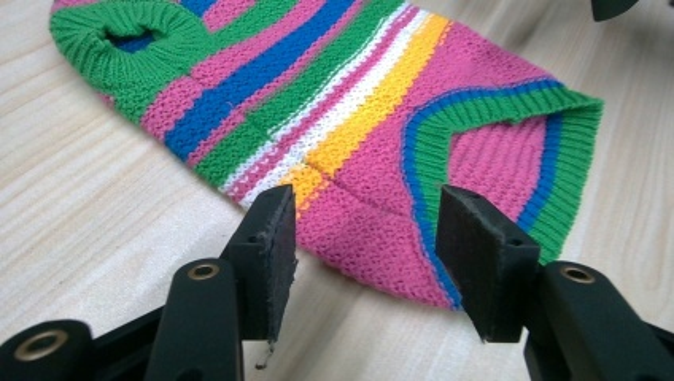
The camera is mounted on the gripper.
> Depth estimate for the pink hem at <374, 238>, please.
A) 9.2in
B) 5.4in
B)
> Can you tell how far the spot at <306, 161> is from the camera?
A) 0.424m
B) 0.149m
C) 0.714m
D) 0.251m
B)
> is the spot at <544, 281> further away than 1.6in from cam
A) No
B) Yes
B)
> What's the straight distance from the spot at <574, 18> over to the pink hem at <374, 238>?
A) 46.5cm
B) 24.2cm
B)
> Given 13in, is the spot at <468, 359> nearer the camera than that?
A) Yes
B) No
A)
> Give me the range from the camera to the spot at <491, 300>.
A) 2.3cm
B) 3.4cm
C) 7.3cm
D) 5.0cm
C)
